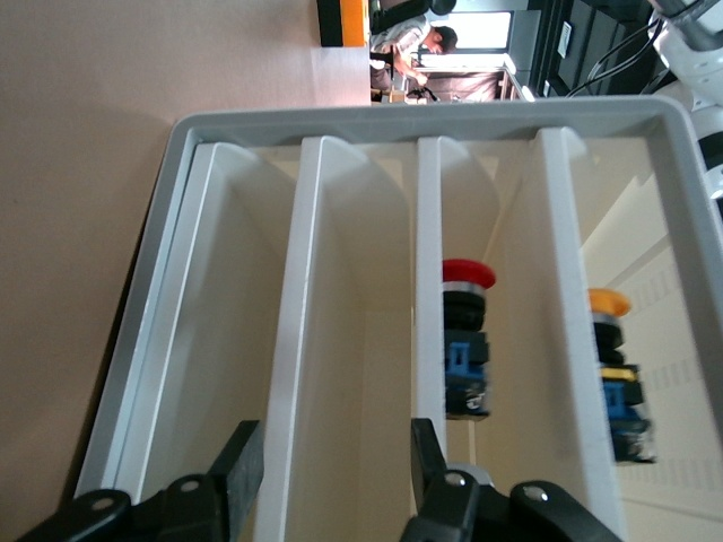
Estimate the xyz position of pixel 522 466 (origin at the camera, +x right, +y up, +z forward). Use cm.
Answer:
(8.5, -10.3, 23.4)

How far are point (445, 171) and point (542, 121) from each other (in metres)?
0.061

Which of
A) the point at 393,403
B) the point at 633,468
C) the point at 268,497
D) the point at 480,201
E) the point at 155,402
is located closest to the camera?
the point at 268,497

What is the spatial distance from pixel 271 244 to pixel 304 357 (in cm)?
16.6

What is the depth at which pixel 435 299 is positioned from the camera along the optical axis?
0.699 ft

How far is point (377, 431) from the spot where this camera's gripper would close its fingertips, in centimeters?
30.3

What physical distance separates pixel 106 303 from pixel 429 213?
167 millimetres

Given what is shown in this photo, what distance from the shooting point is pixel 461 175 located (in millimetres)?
276

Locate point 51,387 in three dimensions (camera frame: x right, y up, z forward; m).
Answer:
(-0.128, -0.046, 0.177)

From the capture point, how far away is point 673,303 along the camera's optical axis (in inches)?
8.83

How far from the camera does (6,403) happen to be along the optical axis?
0.517 feet

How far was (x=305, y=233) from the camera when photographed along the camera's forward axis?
9.16 inches

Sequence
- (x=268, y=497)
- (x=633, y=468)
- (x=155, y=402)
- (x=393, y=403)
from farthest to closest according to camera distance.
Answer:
(x=393, y=403), (x=633, y=468), (x=155, y=402), (x=268, y=497)

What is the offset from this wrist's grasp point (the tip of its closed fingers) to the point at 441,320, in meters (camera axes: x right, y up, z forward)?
(0.047, 0.041, 0.045)

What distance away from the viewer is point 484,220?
0.313m

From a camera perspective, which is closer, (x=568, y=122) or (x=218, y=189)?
(x=568, y=122)

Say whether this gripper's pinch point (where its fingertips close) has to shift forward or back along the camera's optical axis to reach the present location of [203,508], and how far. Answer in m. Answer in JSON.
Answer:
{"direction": "back", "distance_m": 0.062}

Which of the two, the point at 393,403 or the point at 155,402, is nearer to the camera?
the point at 155,402

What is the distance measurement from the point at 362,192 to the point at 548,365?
156mm

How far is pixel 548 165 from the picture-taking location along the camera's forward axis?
233mm

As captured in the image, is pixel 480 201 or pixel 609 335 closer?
pixel 609 335

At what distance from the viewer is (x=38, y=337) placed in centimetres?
17.1

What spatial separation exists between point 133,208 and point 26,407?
106 millimetres

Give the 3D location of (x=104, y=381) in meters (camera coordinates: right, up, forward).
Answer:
(-0.125, -0.051, 0.209)

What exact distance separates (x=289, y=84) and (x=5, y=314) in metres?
0.424

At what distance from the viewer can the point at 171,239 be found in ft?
0.783

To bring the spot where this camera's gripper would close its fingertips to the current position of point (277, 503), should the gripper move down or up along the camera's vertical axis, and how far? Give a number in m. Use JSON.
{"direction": "down", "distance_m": 0.034}
